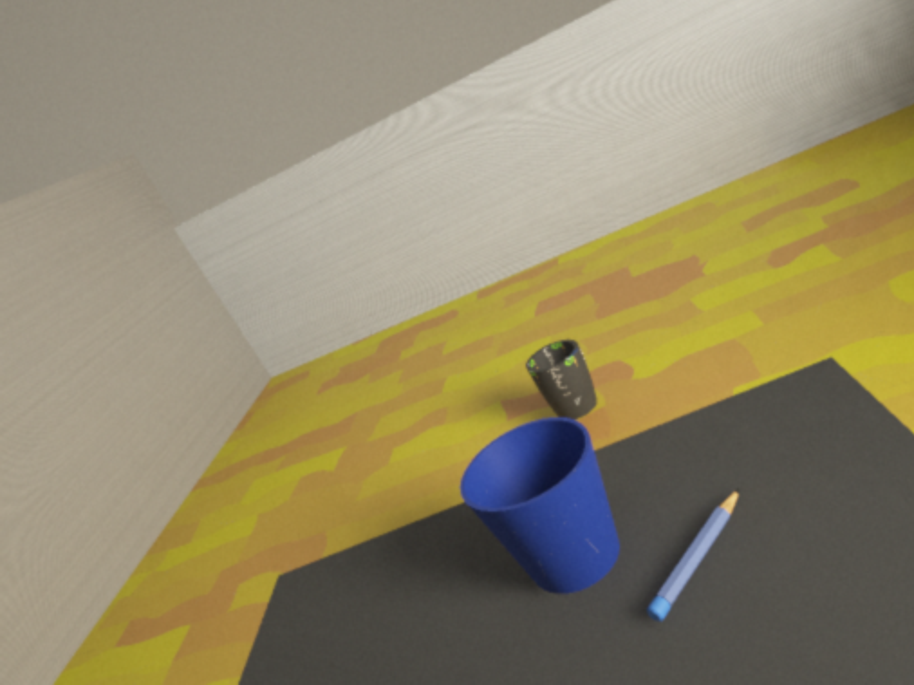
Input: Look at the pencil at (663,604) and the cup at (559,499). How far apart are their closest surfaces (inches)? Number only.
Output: 1.7
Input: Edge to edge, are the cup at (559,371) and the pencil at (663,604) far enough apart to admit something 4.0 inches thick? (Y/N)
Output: Y
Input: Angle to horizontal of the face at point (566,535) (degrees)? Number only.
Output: 81
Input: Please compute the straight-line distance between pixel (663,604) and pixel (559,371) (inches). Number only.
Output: 9.5
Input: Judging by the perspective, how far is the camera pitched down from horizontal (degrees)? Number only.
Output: 20
